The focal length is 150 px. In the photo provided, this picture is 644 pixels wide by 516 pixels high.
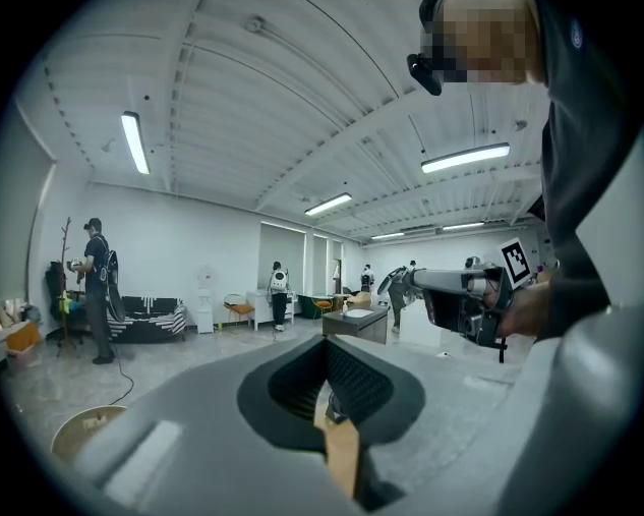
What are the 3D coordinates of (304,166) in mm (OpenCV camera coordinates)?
(-243, -1297, 1965)

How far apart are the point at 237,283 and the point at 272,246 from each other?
4.171ft

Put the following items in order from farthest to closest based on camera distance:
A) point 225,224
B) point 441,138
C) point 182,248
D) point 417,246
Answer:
point 417,246 > point 225,224 > point 182,248 > point 441,138

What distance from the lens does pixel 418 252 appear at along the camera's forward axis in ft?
15.670

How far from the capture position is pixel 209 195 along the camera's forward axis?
254.1cm

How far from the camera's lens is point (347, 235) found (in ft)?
17.622

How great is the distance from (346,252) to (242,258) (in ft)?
11.795

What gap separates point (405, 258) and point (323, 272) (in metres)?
2.992

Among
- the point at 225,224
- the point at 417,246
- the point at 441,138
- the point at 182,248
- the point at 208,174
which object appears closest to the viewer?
the point at 441,138

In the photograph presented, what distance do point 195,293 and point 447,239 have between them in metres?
6.819

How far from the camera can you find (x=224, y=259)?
289.3cm

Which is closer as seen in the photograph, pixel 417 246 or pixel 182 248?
pixel 182 248

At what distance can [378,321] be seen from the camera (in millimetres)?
1671

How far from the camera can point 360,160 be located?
77.24 inches

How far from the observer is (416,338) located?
2.190m

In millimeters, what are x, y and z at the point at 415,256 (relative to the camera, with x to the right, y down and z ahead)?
(3253, -38, 4840)

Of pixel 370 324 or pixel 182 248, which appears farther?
pixel 182 248

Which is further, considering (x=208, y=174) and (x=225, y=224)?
(x=225, y=224)

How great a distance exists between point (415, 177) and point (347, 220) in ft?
7.957

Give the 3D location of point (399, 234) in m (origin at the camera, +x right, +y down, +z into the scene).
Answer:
(2.477, -0.754, 4.572)

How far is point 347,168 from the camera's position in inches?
85.09

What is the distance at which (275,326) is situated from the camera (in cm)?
299.9

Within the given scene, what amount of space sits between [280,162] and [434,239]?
5.078 metres
